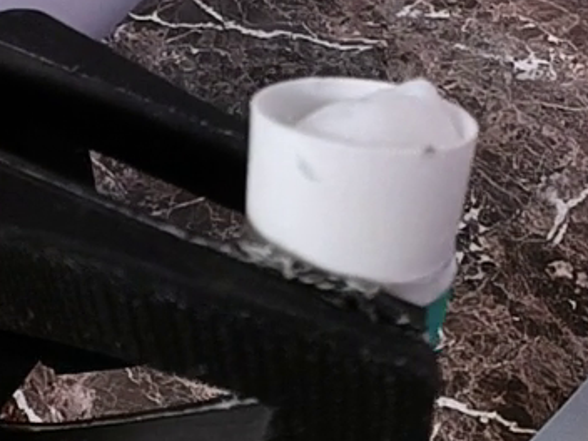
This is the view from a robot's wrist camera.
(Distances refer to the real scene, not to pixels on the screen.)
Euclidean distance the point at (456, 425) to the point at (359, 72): 26.7 cm.
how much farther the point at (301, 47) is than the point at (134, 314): 41.7 cm.
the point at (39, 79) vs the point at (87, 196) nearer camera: The point at (87, 196).
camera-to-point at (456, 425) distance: 29.6 cm.
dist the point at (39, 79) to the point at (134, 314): 4.5 cm.
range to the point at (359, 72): 43.1 cm.
